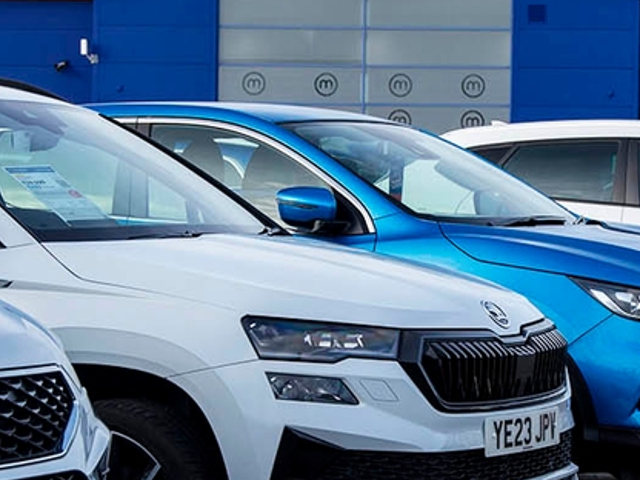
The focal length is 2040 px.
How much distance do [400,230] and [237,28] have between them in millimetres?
38306

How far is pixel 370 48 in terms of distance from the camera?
45.4 meters

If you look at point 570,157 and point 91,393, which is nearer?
point 91,393

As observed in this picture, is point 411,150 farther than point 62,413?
Yes

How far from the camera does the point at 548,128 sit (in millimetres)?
11343

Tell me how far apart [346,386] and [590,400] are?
2.19m

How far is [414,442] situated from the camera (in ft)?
19.2

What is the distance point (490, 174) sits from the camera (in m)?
9.01

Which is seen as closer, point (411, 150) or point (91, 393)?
point (91, 393)

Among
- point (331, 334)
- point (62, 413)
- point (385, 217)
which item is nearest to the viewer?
point (62, 413)

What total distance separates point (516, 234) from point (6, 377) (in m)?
3.95

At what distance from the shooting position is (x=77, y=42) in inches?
1920

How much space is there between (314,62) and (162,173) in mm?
38756

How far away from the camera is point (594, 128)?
11209 mm

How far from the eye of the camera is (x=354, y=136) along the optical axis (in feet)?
28.2

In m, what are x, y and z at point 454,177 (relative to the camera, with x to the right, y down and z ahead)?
(0.58, -0.27, 8.73)

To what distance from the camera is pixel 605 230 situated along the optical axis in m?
8.75

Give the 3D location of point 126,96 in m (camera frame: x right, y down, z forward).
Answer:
(-4.34, -3.24, 46.84)

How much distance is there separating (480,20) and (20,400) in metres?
41.2

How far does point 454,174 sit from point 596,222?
0.76 m

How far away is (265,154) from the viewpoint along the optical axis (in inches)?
323

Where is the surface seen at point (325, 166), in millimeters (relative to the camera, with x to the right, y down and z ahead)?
(23, -288, 8125)

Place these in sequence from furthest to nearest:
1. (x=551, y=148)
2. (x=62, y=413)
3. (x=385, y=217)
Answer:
(x=551, y=148) → (x=385, y=217) → (x=62, y=413)
